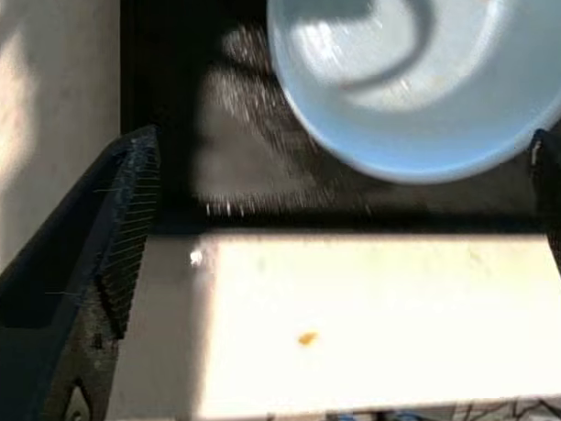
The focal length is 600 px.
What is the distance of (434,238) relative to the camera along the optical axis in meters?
0.304

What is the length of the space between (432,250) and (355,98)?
0.107 meters

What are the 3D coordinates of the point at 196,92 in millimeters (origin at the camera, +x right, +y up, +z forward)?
(-34, 48, 240)

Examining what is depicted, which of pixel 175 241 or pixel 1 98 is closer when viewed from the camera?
pixel 1 98

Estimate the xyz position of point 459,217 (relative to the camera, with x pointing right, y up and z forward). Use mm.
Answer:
(87, -3, 289)

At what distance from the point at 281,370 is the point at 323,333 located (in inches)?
1.23

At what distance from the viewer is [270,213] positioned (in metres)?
0.272

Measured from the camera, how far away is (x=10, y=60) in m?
0.226

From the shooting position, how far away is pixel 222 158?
0.255 metres

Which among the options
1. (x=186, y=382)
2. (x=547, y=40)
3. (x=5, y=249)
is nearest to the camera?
(x=547, y=40)

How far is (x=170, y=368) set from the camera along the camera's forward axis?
0.312 m

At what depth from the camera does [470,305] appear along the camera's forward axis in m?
0.330

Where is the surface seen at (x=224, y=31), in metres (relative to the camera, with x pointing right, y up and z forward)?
(-0.022, 0.070, 0.230)

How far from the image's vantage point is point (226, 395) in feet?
1.081

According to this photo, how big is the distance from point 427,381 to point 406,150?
181 millimetres

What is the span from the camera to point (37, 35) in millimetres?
223

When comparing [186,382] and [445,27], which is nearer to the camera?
[445,27]

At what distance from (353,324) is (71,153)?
167mm

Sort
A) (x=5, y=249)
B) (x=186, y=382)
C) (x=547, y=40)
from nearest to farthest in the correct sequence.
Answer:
(x=547, y=40), (x=5, y=249), (x=186, y=382)

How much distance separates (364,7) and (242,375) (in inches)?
7.85

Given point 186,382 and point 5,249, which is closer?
point 5,249

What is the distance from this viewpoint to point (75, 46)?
0.227 metres

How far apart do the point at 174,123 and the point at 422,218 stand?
0.126m
